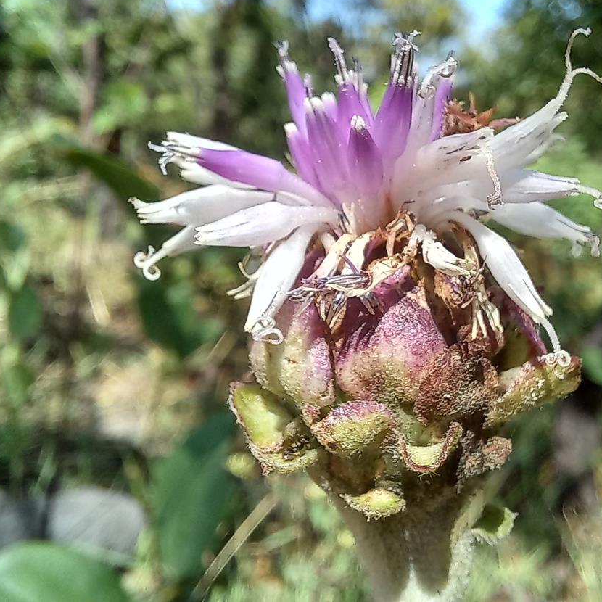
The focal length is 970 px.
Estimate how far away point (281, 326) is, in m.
0.29
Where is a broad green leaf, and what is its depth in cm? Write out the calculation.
Pixel: (194, 496)
Edge pixels: (173, 576), (212, 415)
Apparent span = √((212 − 173)² + (576 − 415)²) = 166 px
Actual span ≈ 8.0 cm
Depth = focal length × actual span ÷ apparent span = 970 × 8.0 ÷ 166 = 46.7 cm
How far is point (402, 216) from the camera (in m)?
0.30
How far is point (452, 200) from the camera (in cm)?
30.1
